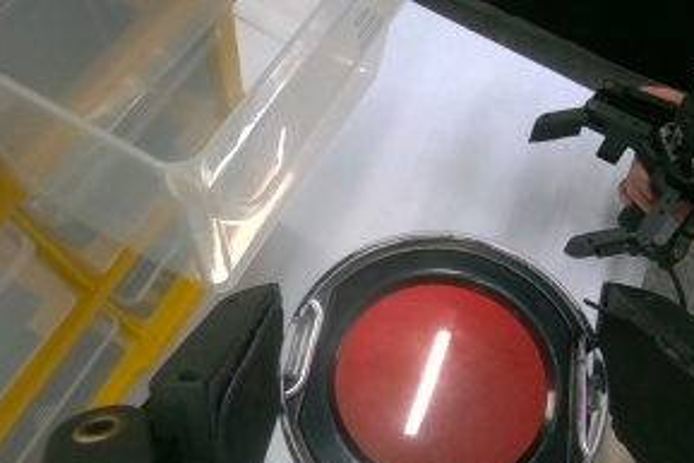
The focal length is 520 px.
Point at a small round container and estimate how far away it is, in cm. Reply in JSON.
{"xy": [443, 370], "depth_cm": 8.4}
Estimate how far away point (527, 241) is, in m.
0.45
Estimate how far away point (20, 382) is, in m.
0.24
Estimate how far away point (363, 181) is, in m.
0.45
